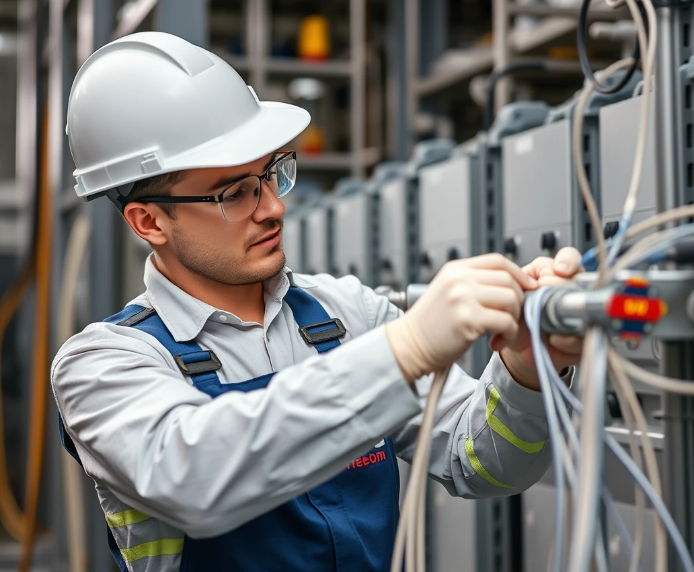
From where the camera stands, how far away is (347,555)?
1.01 m

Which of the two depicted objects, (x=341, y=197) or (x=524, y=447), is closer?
(x=524, y=447)

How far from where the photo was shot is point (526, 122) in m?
1.74

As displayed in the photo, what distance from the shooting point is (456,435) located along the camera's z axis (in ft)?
3.56

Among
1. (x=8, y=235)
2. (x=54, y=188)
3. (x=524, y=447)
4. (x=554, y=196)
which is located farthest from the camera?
(x=8, y=235)

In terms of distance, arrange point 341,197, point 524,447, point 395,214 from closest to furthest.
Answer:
point 524,447 → point 395,214 → point 341,197

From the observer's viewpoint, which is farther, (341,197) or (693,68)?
(341,197)

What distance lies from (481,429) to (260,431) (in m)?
0.33

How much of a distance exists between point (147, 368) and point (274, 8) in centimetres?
445

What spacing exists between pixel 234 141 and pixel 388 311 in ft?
1.13

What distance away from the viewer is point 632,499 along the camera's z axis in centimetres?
139

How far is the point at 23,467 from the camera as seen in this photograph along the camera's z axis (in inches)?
195

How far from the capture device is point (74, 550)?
9.77 ft

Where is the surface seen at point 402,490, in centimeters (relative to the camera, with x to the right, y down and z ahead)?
(15, 56, 234)

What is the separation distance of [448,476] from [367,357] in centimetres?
37

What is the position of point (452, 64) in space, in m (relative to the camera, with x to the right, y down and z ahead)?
(0.44, -0.93, 3.59)

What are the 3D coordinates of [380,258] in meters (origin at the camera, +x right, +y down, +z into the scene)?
(0.09, -0.08, 2.42)

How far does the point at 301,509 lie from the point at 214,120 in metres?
0.50

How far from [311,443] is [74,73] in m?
2.81

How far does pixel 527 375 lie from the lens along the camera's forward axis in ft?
3.05

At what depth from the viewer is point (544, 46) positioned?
3038 mm

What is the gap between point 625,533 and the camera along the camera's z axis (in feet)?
2.45

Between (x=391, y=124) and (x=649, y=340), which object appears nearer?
(x=649, y=340)
